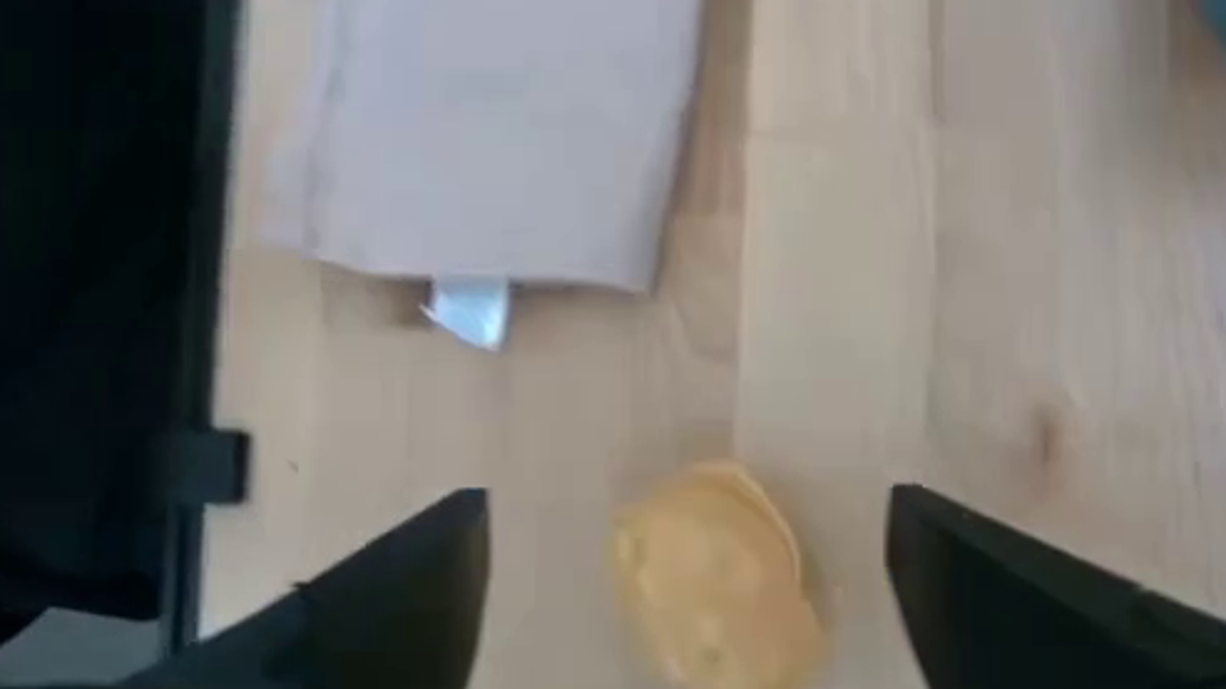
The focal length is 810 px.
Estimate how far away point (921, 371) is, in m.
0.193
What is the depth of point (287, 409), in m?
0.269
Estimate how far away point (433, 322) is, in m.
0.245
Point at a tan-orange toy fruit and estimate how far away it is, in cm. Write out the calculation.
Location: (707, 543)
Edge pixels: (649, 643), (796, 551)
Span in pixels = √((796 - 649)² + (643 - 551)²) = 173 px
True span ≈ 3.9 cm
Distance = focal length × true span / span in pixels = 810 × 3.9 / 173 = 18.3 cm
